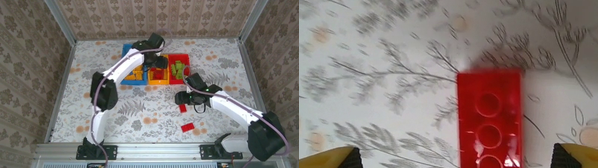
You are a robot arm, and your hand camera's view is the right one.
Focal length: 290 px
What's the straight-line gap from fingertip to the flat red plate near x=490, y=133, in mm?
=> 54 mm.
